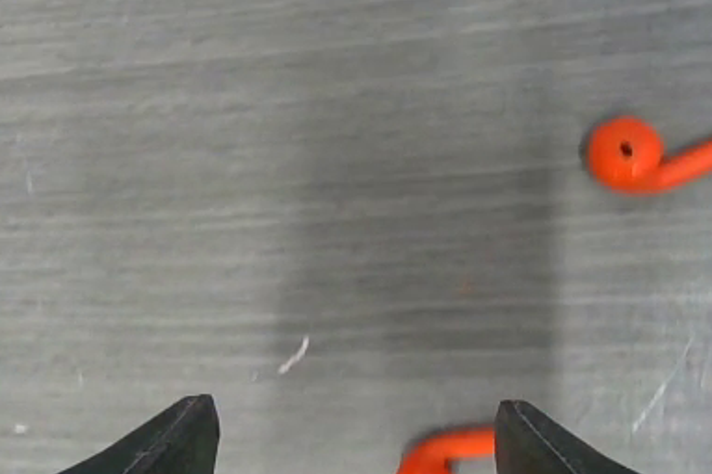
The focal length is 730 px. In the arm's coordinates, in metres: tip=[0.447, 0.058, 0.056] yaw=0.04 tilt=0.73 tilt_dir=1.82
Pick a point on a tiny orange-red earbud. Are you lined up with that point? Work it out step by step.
Tiny orange-red earbud: at (435, 465)
Where the gripper would land, going straight down: (383, 372)
Error right in the image ≈ 0.014 m
Error up in the image ≈ -0.023 m
Image right, in the arm's axes = (cos(yaw), sin(yaw)) = (cos(0.04), sin(0.04)) = (0.999, 0.040)
Image up, in the arm's axes = (-sin(yaw), cos(yaw)) = (-0.040, 0.999)
Move = error right * image right + error up * image up = 0.014 * (0.999, 0.040) + (-0.023) * (-0.040, 0.999) = (0.015, -0.022) m
Goal = tip + move = (0.447, 0.058) + (0.015, -0.022) = (0.462, 0.036) m
Distance to move = sqrt(0.015^2 + (-0.022)^2) = 0.027 m
Lined up (within 0.02 m)? 0.027 >= 0.02, so no
